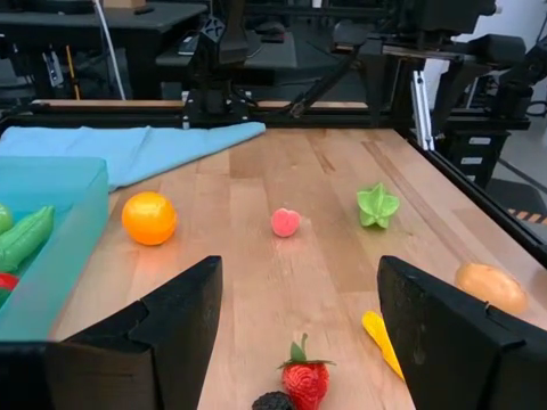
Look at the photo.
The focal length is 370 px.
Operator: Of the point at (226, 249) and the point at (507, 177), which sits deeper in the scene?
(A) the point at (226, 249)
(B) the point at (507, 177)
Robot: (B) the point at (507, 177)
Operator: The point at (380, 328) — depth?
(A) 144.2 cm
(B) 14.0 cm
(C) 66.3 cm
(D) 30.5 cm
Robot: (D) 30.5 cm
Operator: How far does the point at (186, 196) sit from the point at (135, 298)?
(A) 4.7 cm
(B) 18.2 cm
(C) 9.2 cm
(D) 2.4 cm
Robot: (B) 18.2 cm
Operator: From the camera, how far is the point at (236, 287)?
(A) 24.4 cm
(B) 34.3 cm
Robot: (B) 34.3 cm
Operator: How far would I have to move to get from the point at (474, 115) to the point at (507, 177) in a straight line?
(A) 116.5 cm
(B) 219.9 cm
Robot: (B) 219.9 cm
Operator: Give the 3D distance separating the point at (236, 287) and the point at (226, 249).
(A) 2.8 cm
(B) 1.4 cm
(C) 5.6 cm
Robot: (C) 5.6 cm
